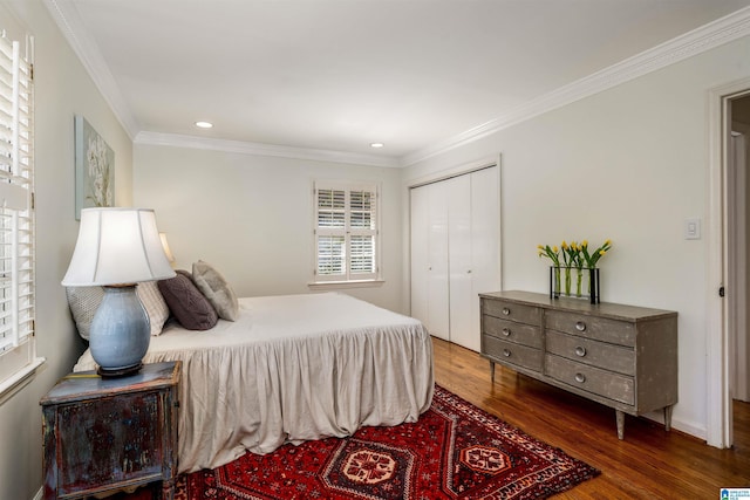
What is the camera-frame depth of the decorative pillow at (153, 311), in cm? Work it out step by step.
Edge pixels: (141, 282), (159, 335)
True size across the view ~ 34.6 cm
Size in the image = sqrt((159 - 141)**2 + (335 - 282)**2) = 56 px
Focal length ~ 380 px
Distance from the camera = focal length * true size / size in the image = 380 * 34.6 / 56 = 234.8 cm
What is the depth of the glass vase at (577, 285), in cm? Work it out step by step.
Edge pixels: (548, 285), (599, 285)
True size across the view ~ 39.6 cm
Size in the image = 599 - 548 = 51 px
Distance from the camera = focal length * true size / size in the image = 380 * 39.6 / 51 = 295.1 cm
